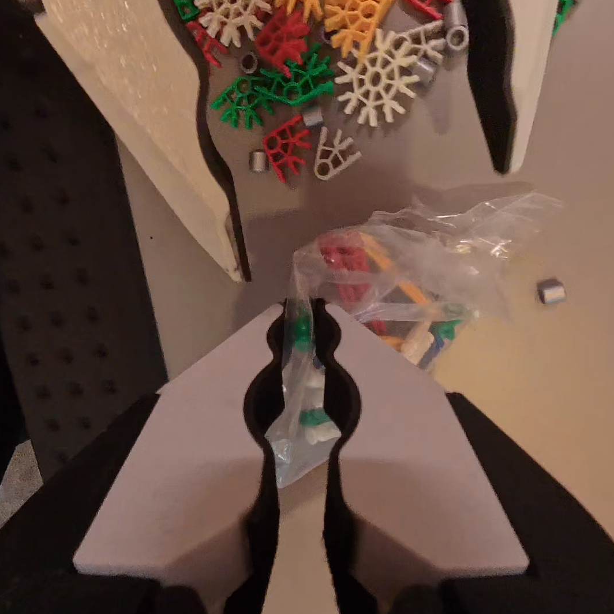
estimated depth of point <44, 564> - 0.060 m.
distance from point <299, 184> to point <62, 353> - 0.168 m.
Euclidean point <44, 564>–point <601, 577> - 0.075 m.
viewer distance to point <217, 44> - 0.240 m.
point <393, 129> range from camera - 0.234 m.
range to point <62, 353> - 0.270 m.
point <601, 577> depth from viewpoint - 0.060 m.
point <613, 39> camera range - 0.209 m.
